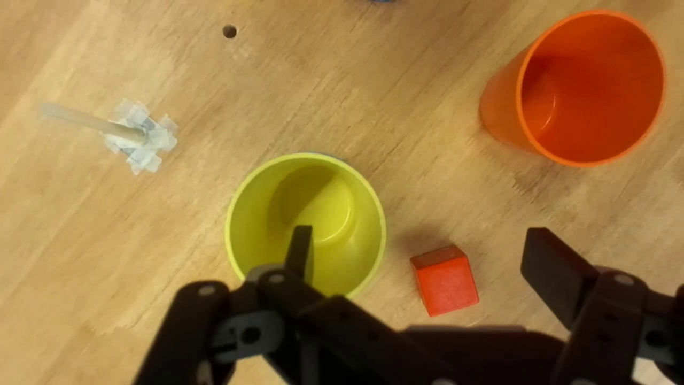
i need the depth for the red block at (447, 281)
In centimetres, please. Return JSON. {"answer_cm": 26.7}
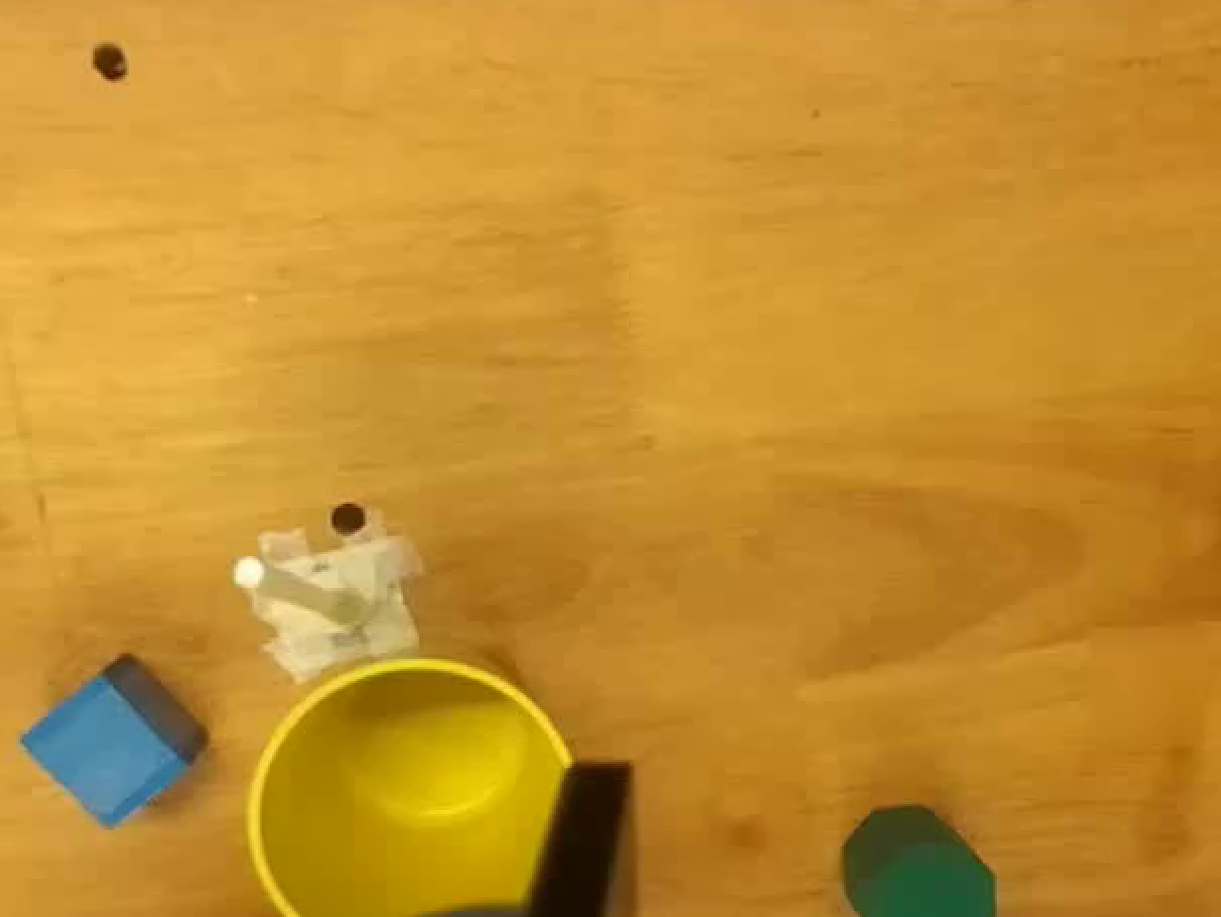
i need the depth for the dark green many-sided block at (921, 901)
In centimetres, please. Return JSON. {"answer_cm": 42.6}
